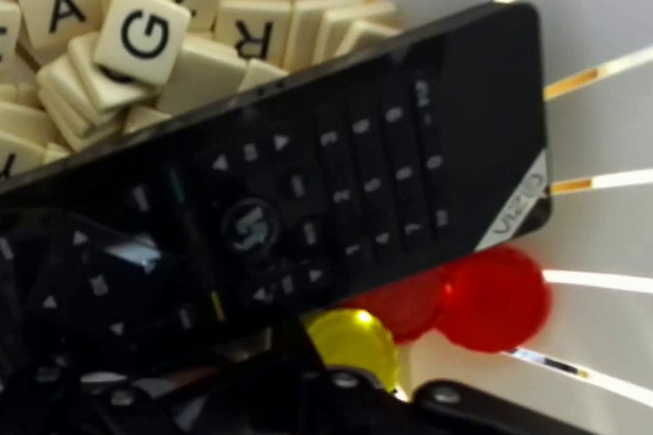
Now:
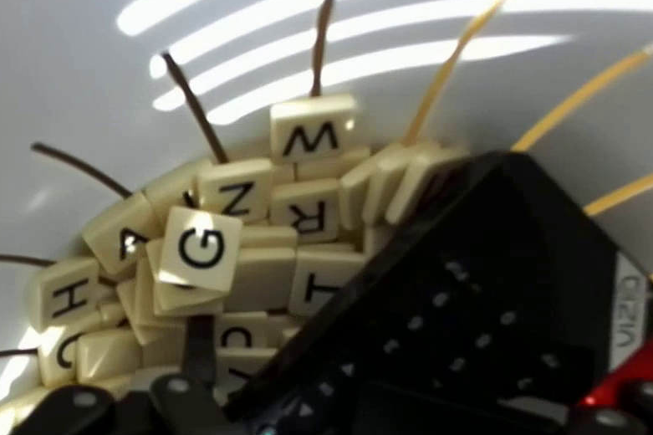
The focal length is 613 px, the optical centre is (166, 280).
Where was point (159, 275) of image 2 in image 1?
[94, 56]
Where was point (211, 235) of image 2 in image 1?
[156, 23]
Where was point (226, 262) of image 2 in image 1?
[167, 55]
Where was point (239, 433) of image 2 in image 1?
on the gripper
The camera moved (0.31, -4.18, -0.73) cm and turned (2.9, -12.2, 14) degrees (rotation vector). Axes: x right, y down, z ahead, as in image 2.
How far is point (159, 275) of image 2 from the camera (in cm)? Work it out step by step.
Match in image 1: (94, 56)
Lens distortion: small
Corrected for the turn = (94, 56) rotated by (-2.9, 12.2, -14) degrees = (177, 100)
Shift in y = 100 − 275 = -175 px
Pixels from centre = 100 − 280 = -180 px
Depth = (focal length × move down − pixels from centre × move ahead) ÷ shift = (613 × (-4.18) − (-180) × (-0.73)) ÷ (-175) = (-2562.34 − 131.4) ÷ (-175) = -2693.74 ÷ (-175) = 15.4 cm
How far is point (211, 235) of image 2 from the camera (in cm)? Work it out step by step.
Match in image 1: (156, 23)
Lens distortion: small
Corrected for the turn = (156, 23) rotated by (-2.9, 12.2, -14) degrees = (227, 51)
Shift in y = 51 − 235 = -184 px
Pixels from centre = 51 − 280 = -229 px
Depth = (focal length × move down − pixels from centre × move ahead) ÷ shift = (613 × (-4.18) − (-229) × (-0.73)) ÷ (-184) = (-2562.34 − 167.17) ÷ (-184) = -2729.51 ÷ (-184) = 14.8 cm
